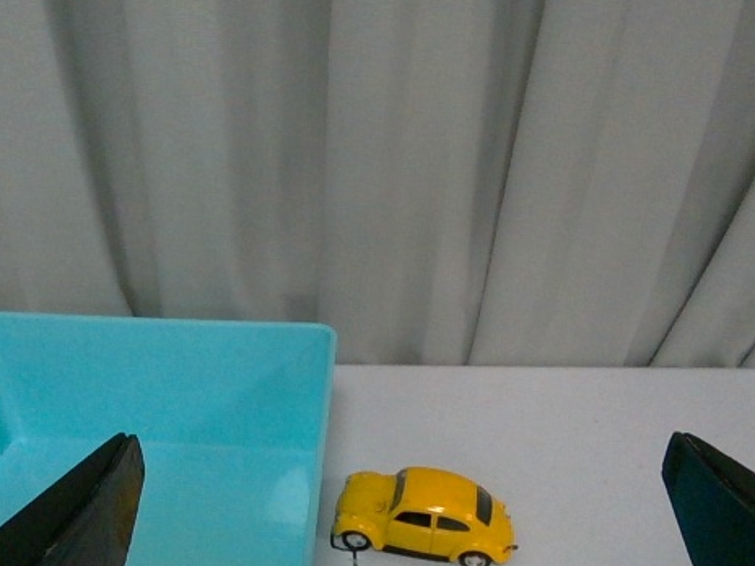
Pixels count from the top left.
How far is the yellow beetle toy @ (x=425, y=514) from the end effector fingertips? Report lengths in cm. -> 28.9 centimeters.
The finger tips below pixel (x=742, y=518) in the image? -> No.
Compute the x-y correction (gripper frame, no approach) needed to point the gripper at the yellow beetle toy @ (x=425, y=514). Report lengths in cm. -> Right 4.3 centimeters; down 22.0 centimeters.
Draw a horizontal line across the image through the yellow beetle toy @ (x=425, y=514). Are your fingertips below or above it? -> Above.
